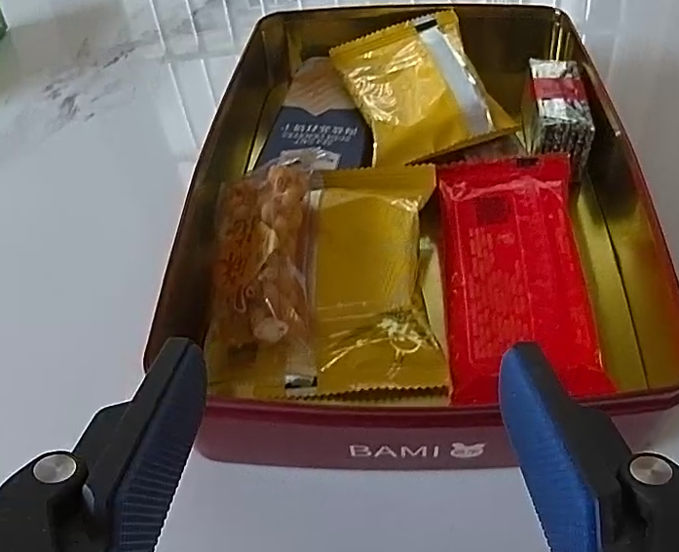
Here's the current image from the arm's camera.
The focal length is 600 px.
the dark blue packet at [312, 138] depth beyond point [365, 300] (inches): 2.4
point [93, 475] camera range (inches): 3.1
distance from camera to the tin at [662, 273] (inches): 7.4
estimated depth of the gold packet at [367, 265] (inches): 9.2
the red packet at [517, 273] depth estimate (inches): 8.9
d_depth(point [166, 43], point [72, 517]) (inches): 13.2
